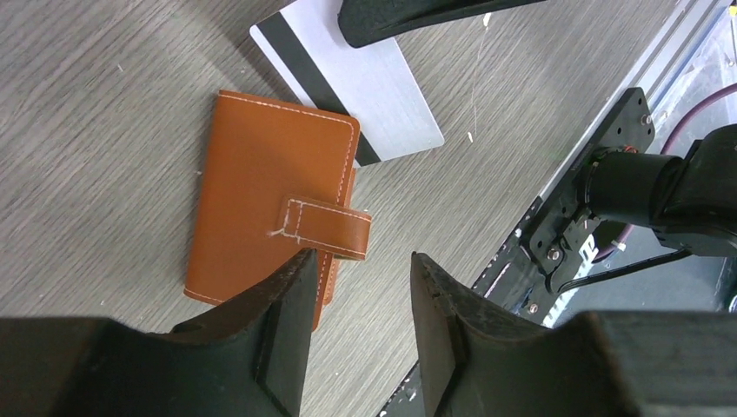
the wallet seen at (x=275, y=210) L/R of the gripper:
left
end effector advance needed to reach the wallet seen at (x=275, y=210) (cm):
2.9
